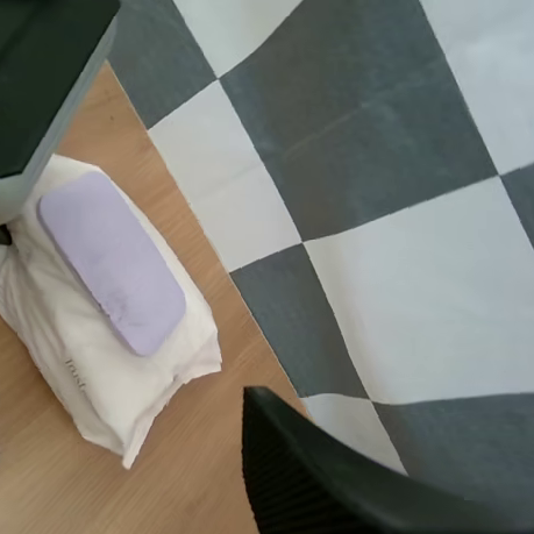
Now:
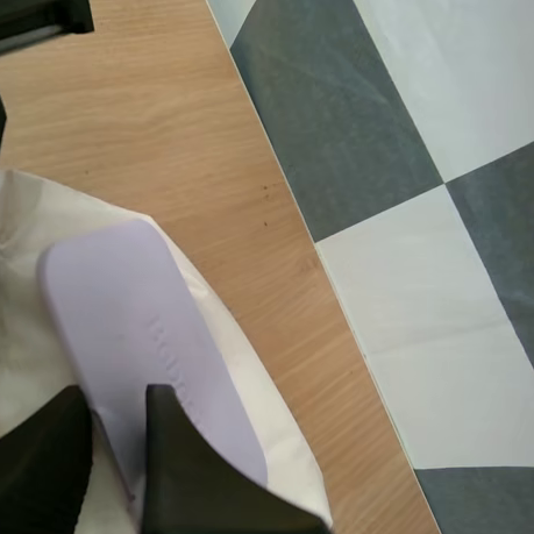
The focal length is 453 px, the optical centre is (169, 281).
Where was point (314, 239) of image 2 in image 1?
[146, 127]
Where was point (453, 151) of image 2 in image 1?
[218, 54]
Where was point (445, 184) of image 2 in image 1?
[218, 79]
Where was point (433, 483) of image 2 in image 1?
[239, 277]
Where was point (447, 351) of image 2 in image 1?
[234, 189]
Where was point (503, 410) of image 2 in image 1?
[266, 218]
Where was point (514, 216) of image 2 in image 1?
[254, 96]
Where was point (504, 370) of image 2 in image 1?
[263, 193]
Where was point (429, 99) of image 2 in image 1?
[201, 22]
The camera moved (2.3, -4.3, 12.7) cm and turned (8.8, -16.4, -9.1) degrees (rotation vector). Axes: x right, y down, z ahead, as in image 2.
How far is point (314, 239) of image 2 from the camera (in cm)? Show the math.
Match in image 1: (146, 127)
Lens distortion: small
Without the rotation = (146, 127) rotated by (-8.8, 16.4, 9.1) degrees = (295, 206)
Shift in y = 206 - 239 = -33 px
Pixels from centre = 206 - 281 = -75 px
Depth = (focal length · move down - pixels from centre · move ahead) / shift = (453 · (-4.3) - (-75) · 12.7) / (-33) = (-1947.9 - (-952.5)) / (-33) = -995.4 / (-33) = 30.2 cm
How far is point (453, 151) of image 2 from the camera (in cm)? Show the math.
Match in image 1: (218, 54)
Lens distortion: small
Without the rotation = (218, 54) rotated by (-8.8, 16.4, 9.1) degrees = (381, 142)
Shift in x = 381 - 453 = -72 px
Pixels from centre = 381 - 169 = 212 px
Depth = (focal length · move right - pixels from centre · move ahead) / shift = (453 · 2.3 - 212 · 12.7) / (-72) = (1041.9 - 2692.4) / (-72) = -1650.5 / (-72) = 22.9 cm
